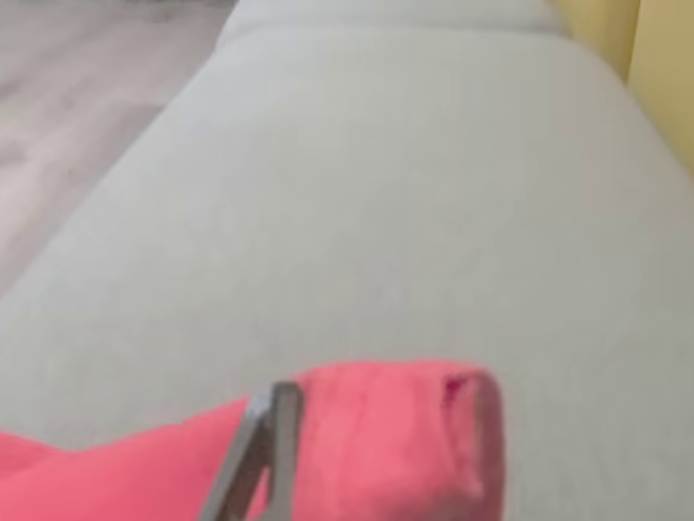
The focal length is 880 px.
From the lens, pixel (x=591, y=222) is about 66 cm away.
Measured from the camera, the closer of pixel (x=349, y=190) and pixel (x=169, y=367) is pixel (x=169, y=367).
Of pixel (x=623, y=124) and pixel (x=276, y=285), the one farther from the camera is pixel (x=623, y=124).
